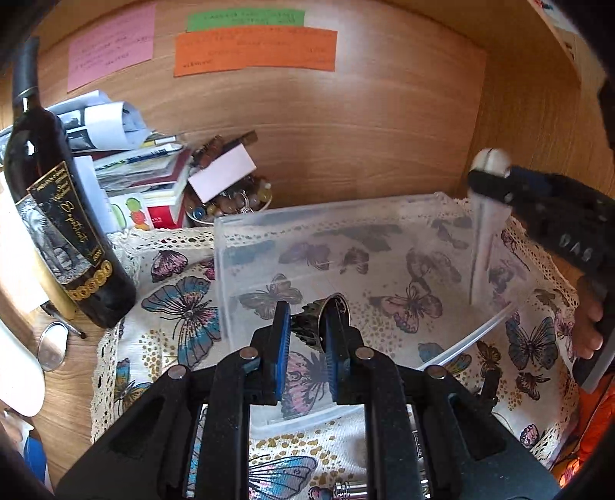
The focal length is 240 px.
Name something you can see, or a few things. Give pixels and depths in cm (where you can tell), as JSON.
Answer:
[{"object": "small dark bell", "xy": [320, 321], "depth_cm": 10.8}, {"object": "clear bin", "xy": [345, 245]}]

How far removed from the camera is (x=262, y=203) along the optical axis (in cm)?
26.7

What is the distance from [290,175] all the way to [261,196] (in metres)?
0.085

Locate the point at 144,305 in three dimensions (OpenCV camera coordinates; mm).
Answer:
(-154, 54, 179)

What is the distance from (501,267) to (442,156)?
240 millimetres

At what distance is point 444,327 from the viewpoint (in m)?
0.191

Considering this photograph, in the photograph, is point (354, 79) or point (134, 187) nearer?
point (134, 187)

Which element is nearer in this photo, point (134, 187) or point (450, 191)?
point (134, 187)

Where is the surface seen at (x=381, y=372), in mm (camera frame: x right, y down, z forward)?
(23, 39, 64)

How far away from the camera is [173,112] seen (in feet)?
0.750

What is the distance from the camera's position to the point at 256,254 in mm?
256

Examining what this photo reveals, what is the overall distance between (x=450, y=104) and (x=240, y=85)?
352mm

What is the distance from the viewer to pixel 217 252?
152 mm

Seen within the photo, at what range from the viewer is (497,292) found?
0.736 ft

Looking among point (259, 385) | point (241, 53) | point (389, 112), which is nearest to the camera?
point (259, 385)

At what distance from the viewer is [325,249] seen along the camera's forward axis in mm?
271

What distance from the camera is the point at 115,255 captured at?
7.09 inches

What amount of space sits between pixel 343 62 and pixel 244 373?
0.347 m
